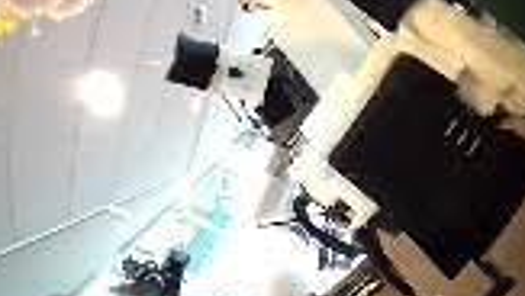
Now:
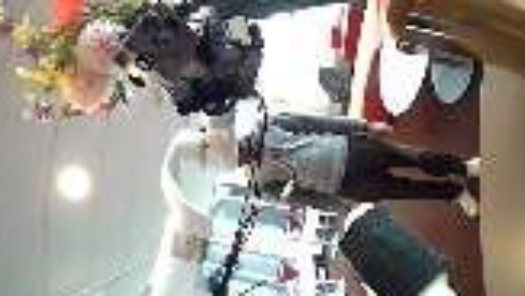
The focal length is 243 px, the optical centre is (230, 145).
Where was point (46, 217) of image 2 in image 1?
[76, 133]
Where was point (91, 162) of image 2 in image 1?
[123, 78]
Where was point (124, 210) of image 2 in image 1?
[151, 130]
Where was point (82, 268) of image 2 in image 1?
[107, 184]
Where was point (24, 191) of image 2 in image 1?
[54, 106]
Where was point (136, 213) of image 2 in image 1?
[163, 134]
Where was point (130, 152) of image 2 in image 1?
[162, 72]
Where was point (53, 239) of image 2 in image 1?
[81, 155]
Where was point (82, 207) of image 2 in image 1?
[111, 124]
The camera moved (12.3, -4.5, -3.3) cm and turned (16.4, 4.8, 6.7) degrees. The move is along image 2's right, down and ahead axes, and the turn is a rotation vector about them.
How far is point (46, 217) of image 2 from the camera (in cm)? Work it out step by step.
Same point in image 1: (76, 133)
Lens distortion: too large to triangulate
Depth by eye ≈ 166.1 cm
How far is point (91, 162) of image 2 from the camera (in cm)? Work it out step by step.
Same point in image 1: (123, 78)
Lens distortion: too large to triangulate
Depth by eye ≈ 213.1 cm
